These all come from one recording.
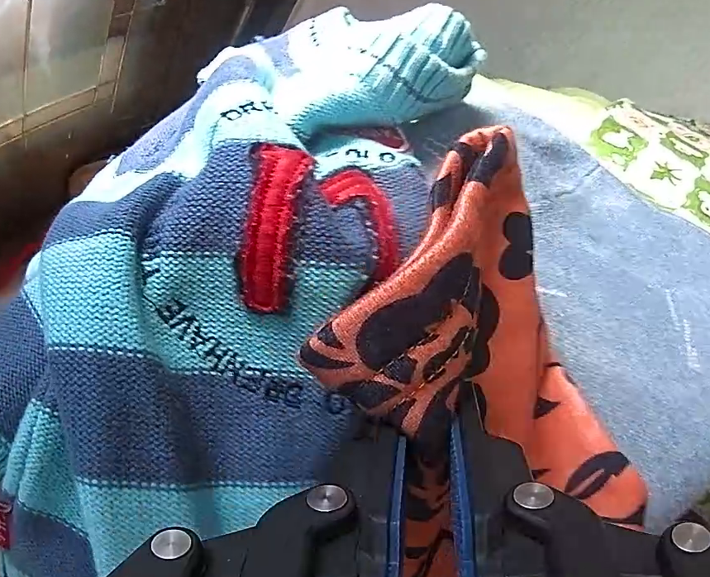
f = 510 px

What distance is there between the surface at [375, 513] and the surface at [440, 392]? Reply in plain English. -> Roughly 3.0 cm.
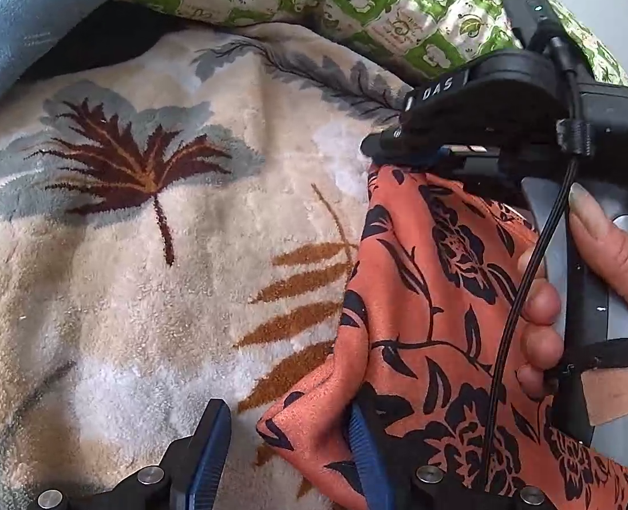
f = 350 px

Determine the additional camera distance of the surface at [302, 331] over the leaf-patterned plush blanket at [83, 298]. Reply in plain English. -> by 3.5 cm
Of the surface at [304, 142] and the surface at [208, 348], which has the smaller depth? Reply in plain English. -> I'd say the surface at [208, 348].
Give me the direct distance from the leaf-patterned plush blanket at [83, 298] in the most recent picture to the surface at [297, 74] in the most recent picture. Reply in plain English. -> They're about 25.0 cm apart.
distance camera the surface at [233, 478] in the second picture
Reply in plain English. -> Looks like 11.0 cm.
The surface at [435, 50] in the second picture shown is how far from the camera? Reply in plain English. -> Around 25.9 cm.
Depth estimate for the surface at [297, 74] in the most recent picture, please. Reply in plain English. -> Looks like 28.1 cm.
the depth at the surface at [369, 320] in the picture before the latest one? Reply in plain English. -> Around 9.4 cm.
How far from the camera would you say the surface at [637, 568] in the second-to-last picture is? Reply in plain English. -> About 6.1 cm from the camera.
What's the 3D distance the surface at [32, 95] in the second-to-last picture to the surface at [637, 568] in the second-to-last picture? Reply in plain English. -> I get 67.3 cm.
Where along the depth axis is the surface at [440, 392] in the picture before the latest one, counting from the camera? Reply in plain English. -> Roughly 10.1 cm from the viewpoint.
